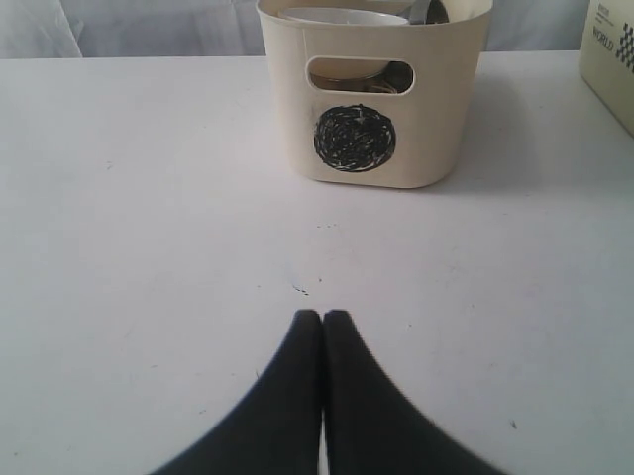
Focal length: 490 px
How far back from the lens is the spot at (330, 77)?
37.9 cm
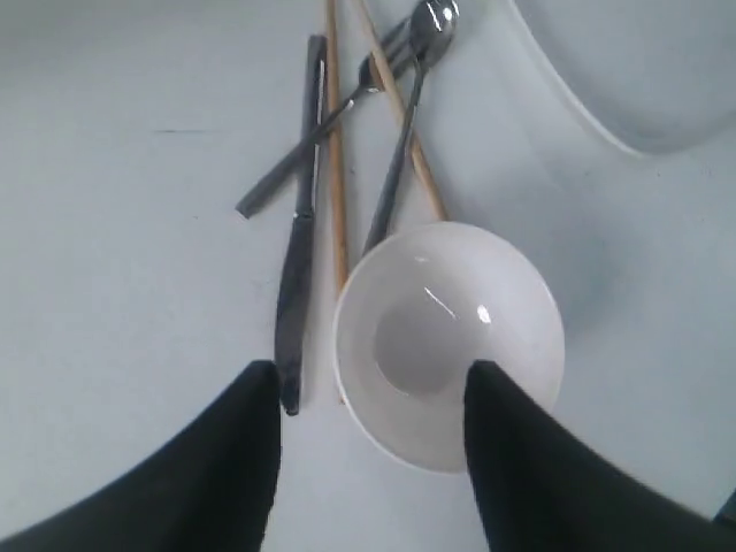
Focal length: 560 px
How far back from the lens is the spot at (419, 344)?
28.7 cm
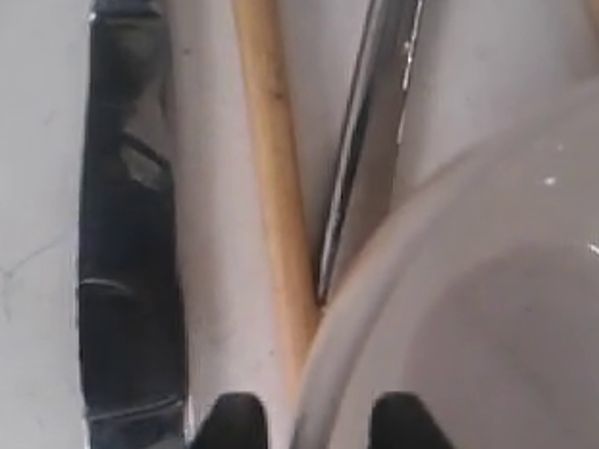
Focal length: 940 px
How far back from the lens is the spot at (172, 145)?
14.2 cm
